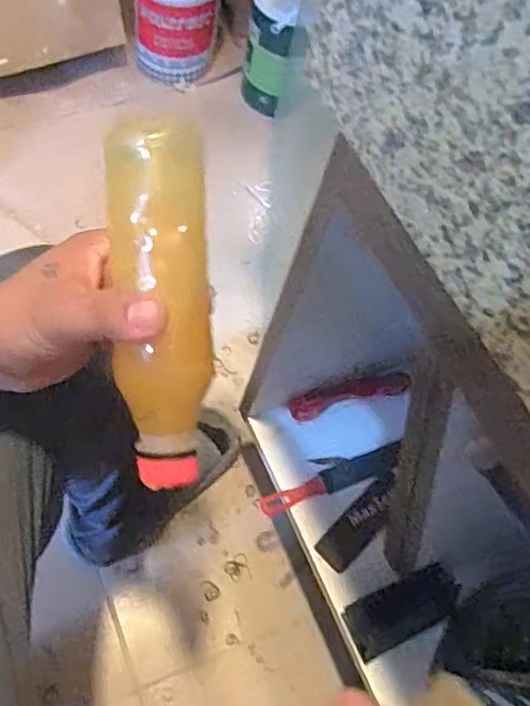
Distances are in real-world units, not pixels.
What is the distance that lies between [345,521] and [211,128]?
90.5 centimetres

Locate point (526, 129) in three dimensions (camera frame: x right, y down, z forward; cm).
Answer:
(8.2, -7.3, 21.4)

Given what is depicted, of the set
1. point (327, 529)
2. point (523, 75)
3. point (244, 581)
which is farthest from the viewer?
point (244, 581)

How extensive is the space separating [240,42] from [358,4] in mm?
1082

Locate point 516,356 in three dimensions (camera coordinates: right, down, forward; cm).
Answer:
(9.4, 0.2, 25.3)

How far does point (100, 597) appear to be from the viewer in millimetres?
785

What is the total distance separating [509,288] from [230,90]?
1163 millimetres

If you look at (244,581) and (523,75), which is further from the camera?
(244,581)

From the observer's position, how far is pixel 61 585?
773mm

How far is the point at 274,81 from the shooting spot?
1.198 m

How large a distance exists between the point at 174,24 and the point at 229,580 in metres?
1.014

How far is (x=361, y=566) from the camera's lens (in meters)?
0.692

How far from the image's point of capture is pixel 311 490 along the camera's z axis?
729mm

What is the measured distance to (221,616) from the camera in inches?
31.79

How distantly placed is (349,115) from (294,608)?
694 millimetres

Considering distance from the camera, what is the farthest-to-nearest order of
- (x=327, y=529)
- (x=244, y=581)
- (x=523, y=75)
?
(x=244, y=581) > (x=327, y=529) > (x=523, y=75)

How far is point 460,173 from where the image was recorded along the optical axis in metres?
0.246

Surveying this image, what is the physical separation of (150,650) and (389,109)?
28.85 inches

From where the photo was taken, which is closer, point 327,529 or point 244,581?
point 327,529

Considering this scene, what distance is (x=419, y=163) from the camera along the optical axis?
0.869 feet

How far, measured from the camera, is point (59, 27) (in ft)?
3.905

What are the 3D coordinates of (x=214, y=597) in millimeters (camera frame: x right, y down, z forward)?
(-75, 329, 814)

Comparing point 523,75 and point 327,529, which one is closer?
point 523,75
